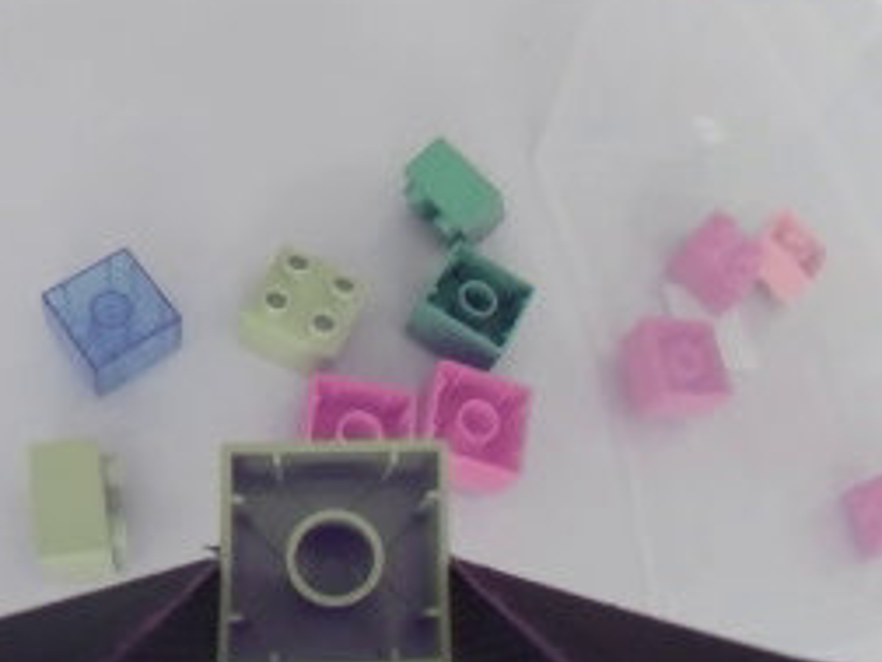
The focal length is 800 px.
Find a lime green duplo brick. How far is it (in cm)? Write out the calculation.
Location: (295, 320)
Opposite edges: (277, 358), (326, 261)
Apparent size = sqrt((326 - 277)^2 + (358 - 261)^2) = 109 px
Physical size: about 3.5 cm
Depth = focal length * physical size / apparent size = 800 * 3.5 / 109 = 25.7 cm
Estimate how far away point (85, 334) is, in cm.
22.3
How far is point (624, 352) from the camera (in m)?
0.273
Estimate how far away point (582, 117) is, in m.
0.280
